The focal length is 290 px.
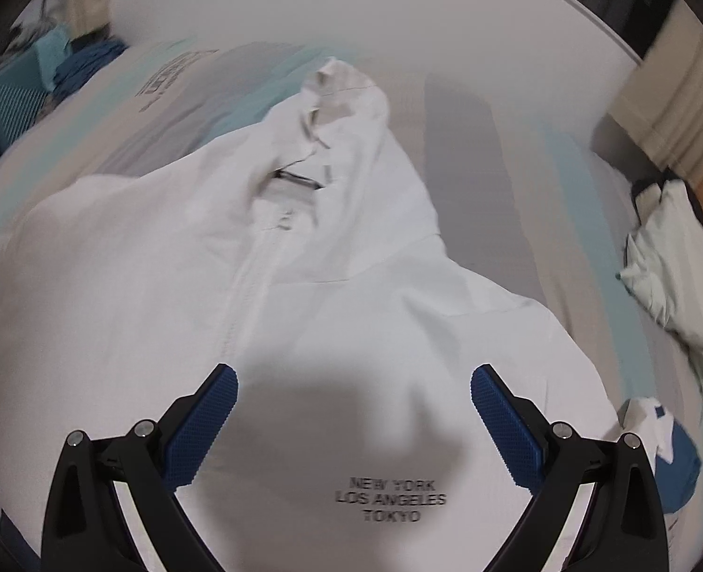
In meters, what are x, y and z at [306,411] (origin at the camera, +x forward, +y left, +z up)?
(0.154, 0.026, -0.072)

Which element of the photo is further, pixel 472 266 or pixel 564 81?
pixel 564 81

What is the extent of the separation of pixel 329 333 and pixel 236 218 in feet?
0.38

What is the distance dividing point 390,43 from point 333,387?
716 millimetres

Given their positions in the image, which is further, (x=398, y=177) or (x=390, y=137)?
(x=390, y=137)

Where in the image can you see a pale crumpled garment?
(669, 263)

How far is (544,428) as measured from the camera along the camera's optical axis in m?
0.07

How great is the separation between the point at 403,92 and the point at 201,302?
1.556 feet

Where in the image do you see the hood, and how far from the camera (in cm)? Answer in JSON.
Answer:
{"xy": [344, 93], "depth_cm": 30.6}

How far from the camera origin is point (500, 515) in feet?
0.40

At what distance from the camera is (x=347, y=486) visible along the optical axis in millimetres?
133

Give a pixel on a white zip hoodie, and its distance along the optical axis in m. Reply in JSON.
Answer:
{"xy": [330, 273], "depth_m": 0.206}

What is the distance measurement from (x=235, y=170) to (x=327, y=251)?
0.379 feet

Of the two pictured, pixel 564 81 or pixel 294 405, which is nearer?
pixel 294 405

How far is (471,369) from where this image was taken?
0.18 m

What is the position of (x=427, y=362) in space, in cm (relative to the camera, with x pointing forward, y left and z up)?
(18.1, -4.9, -5.0)

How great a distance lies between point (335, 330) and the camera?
0.609 feet

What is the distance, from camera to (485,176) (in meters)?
0.35

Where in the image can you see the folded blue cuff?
(678,466)

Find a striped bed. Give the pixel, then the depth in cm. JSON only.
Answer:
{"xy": [485, 136], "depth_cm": 40.9}

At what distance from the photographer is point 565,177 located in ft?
1.39

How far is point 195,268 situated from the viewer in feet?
0.61

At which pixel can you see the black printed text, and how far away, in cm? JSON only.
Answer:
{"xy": [390, 499], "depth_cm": 13.0}
